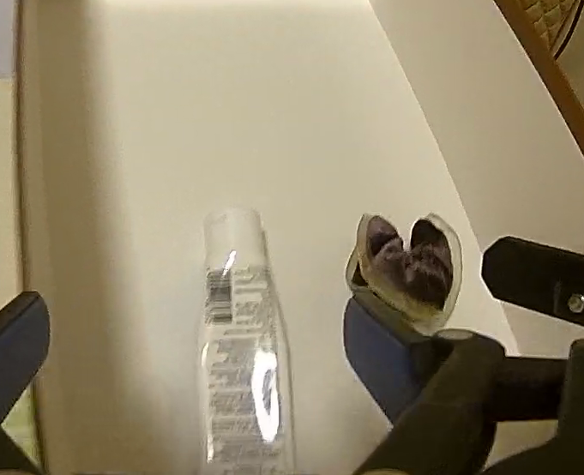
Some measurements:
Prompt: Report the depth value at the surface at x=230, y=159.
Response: Roughly 36.0 centimetres.

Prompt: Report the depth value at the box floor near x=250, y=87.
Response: Roughly 38.8 centimetres.

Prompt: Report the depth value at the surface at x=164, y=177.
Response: Roughly 34.3 centimetres.

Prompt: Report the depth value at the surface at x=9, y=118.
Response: Roughly 33.4 centimetres.

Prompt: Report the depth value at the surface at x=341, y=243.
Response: Roughly 35.3 centimetres.

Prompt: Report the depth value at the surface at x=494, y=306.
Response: Roughly 35.6 centimetres.

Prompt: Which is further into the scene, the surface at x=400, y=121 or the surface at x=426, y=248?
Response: The surface at x=400, y=121, it's more distant.

